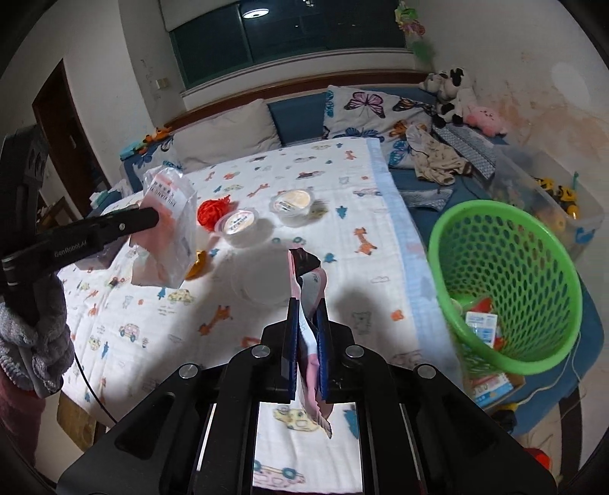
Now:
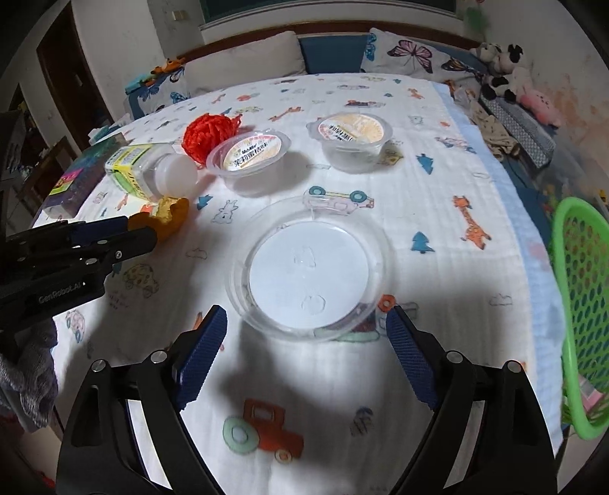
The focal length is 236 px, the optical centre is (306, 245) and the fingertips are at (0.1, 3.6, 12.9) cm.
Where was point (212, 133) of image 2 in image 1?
[215, 211]
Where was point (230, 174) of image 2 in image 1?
[228, 236]
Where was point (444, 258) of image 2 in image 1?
[342, 264]
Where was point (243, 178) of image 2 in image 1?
[235, 237]
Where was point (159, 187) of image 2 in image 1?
[188, 245]
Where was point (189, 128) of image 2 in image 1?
[200, 209]
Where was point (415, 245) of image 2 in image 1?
[325, 259]
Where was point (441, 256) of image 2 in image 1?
[340, 263]
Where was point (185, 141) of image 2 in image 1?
[199, 217]
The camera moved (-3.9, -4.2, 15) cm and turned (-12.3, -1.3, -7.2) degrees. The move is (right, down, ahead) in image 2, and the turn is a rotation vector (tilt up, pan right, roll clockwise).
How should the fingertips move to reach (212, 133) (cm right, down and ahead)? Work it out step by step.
Match in image 1: (215, 211)
Lens distortion: too large to triangulate
Depth by eye ≈ 19.0 cm
Right of the camera ≈ -8.8 cm
Down from the camera ≈ -10.5 cm
From the fingertips = (right, down, depth) − fingertips = (-8.8, -10.5, 19.0) − (0.1, 3.6, 12.9) = (-8.9, -14.1, 6.1) cm
Between the fingers? no
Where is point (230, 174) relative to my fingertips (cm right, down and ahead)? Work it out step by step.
Match in image 1: (228, 236)
Lens distortion: small
Without the rotation = (228, 236) rotated by (12.3, 1.3, 7.2) degrees = (236, 175)
Disparity in x = 236 − 230 = 6 px, too small to triangulate
Depth by eye ≈ 16.5 cm
Right of the camera ≈ -5.7 cm
Down from the camera ≈ -5.3 cm
From the fingertips = (right, down, depth) − fingertips = (-5.7, -5.3, 16.5) − (0.1, 3.6, 12.9) = (-5.8, -8.9, 3.6) cm
Between the fingers? no
